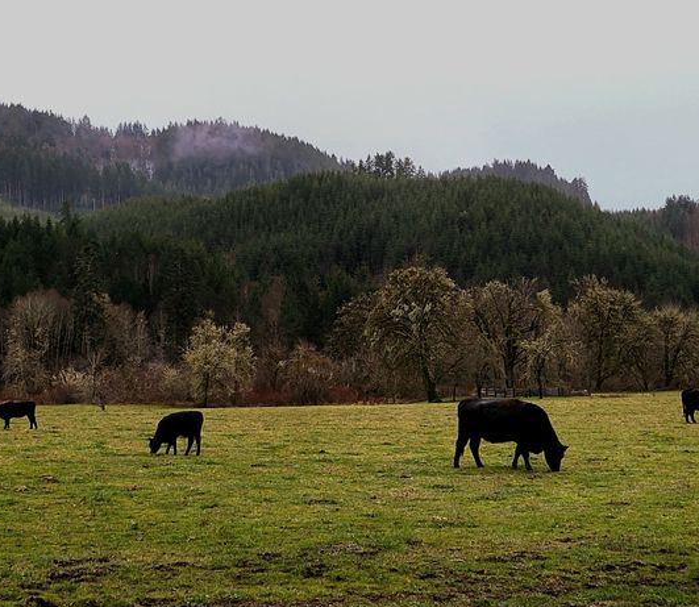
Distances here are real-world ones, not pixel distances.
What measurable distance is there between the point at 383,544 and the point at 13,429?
108 ft

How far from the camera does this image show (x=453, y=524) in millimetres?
18894

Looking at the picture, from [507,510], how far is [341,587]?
8168 mm

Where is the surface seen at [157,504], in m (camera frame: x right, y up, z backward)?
(-6.08, -6.39, -21.56)

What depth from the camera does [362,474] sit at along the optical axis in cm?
2695

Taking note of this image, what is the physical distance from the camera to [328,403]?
79534 millimetres

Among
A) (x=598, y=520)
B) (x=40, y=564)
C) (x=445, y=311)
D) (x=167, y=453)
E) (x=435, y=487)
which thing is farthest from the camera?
(x=445, y=311)

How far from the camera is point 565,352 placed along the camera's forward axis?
77.7 metres

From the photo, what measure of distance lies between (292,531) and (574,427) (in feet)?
90.6

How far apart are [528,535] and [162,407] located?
55257 millimetres

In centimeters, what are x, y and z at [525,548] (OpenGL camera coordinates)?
(436, -605, -1665)

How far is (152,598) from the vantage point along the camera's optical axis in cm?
1341

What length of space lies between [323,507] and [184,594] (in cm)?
804

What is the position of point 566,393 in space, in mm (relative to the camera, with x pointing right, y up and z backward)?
(25569, -10565, -78438)

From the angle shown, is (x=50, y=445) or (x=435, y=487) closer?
(x=435, y=487)

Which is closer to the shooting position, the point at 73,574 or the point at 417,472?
the point at 73,574

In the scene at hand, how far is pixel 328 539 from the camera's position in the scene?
17516mm

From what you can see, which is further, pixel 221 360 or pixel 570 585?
pixel 221 360

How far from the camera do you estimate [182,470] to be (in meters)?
27.5

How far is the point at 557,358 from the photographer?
7785cm

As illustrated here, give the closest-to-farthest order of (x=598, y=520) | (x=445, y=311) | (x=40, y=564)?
(x=40, y=564) → (x=598, y=520) → (x=445, y=311)

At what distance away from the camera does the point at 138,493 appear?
23214mm

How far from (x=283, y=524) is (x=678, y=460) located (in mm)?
19092
